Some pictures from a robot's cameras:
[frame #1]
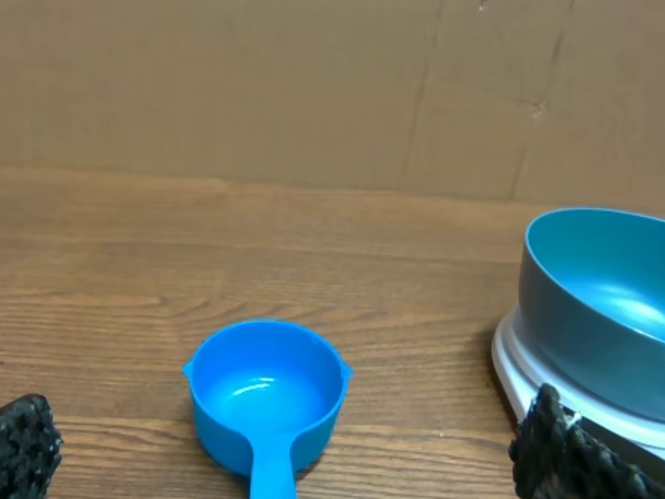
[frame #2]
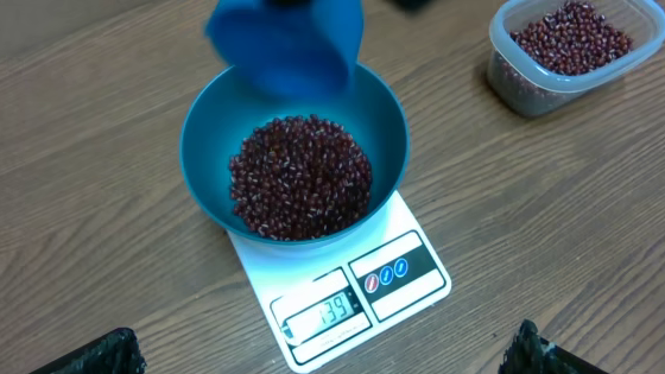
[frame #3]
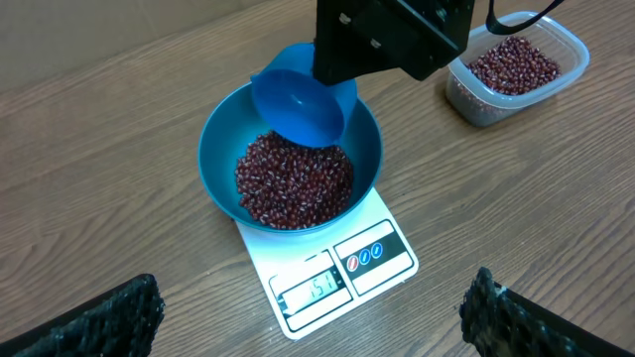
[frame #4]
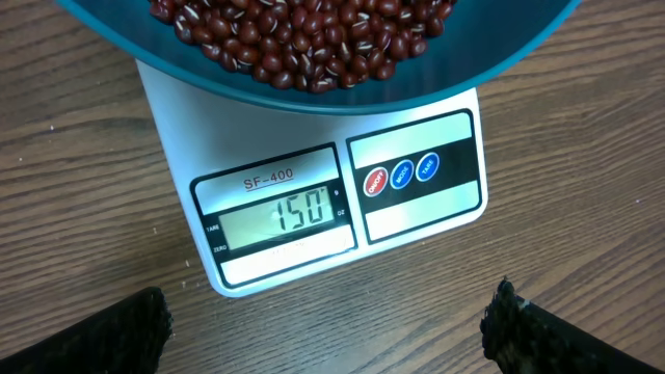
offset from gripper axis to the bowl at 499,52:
right by 1.9in; up by 2.6in
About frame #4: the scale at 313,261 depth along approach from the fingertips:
2.6in
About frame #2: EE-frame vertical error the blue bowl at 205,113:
up by 0.4in
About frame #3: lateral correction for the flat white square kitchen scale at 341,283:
right
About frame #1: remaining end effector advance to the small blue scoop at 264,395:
6.6in
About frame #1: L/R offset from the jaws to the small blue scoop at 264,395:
left by 0.8in
